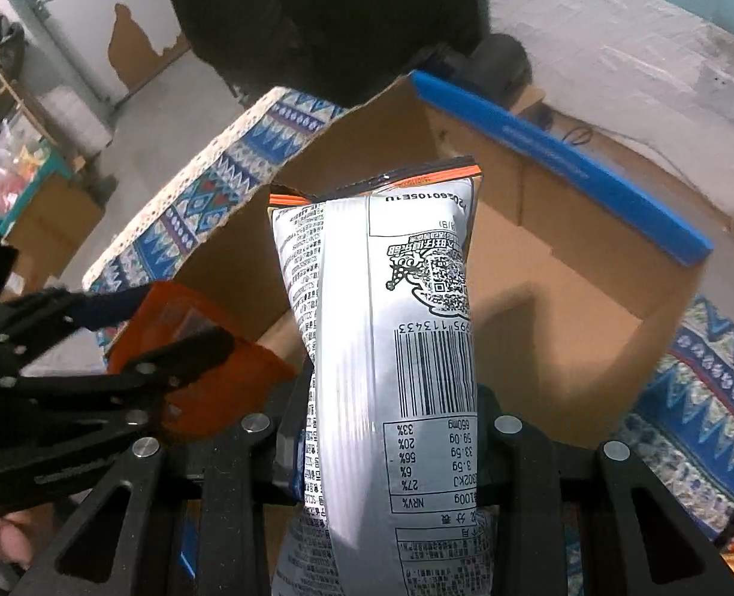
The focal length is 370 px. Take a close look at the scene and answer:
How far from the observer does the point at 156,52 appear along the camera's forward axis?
1631 mm

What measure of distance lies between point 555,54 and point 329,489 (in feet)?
2.90

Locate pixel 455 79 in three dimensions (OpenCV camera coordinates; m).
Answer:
(0.176, -0.438, 0.635)

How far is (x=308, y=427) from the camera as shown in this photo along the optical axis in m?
0.08

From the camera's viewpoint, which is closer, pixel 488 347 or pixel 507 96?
pixel 488 347

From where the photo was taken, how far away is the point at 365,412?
78 mm

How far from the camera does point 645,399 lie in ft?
0.62

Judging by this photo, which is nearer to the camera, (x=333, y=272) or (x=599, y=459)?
(x=599, y=459)

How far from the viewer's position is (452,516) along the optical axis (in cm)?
6.9

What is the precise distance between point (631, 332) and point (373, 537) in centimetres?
23.8

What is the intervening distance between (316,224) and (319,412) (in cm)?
5.3

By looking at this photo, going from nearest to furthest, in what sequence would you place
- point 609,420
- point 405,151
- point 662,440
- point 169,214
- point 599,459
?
point 599,459 → point 609,420 → point 662,440 → point 405,151 → point 169,214

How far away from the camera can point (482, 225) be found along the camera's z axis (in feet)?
0.94

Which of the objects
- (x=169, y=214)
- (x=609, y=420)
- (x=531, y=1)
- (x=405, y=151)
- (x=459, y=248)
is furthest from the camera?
(x=531, y=1)

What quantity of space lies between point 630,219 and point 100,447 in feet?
0.81

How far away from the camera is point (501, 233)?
0.909 ft

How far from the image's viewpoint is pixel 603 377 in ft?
0.69

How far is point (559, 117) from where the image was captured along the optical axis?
0.75m

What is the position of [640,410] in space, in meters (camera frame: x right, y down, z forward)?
(0.180, 0.080, 0.189)

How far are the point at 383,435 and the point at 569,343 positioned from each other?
208 mm

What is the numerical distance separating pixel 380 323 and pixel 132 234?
459mm

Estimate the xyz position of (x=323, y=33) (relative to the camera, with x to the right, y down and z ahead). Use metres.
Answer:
(-0.076, -0.422, 0.480)

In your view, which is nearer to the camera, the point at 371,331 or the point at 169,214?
the point at 371,331
